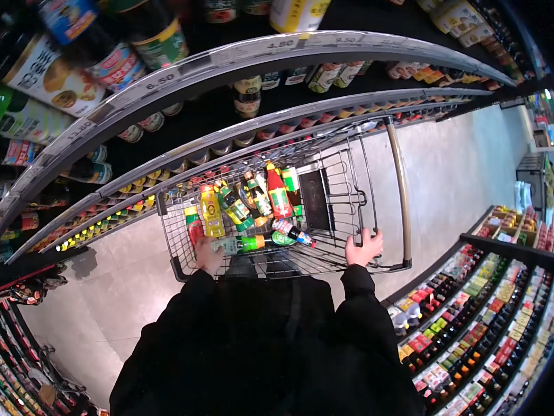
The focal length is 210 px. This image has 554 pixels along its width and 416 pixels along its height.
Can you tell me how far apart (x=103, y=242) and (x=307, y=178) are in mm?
1522

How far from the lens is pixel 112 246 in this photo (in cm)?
121.5

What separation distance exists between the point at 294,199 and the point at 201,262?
489mm

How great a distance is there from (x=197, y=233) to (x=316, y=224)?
1.604 ft

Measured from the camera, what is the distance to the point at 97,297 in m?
1.13

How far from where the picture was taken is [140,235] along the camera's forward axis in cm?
123.7

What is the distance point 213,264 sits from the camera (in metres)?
0.53

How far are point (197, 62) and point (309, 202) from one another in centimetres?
70.4

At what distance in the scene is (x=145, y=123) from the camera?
0.40m

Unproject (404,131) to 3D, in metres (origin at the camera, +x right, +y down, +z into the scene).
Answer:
(1.124, -0.659, 1.528)

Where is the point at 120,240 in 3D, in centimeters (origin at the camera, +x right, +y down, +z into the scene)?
(-112.9, 22.9, 122.0)

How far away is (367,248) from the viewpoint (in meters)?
0.56

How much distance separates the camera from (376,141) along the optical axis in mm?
1405

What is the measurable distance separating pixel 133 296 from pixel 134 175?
49.74 inches

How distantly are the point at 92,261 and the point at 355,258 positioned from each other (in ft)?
5.99

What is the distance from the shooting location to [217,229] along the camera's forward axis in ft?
2.85

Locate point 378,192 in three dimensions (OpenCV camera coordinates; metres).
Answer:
(0.820, -0.127, 1.568)

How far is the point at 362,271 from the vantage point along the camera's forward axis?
52.9 cm
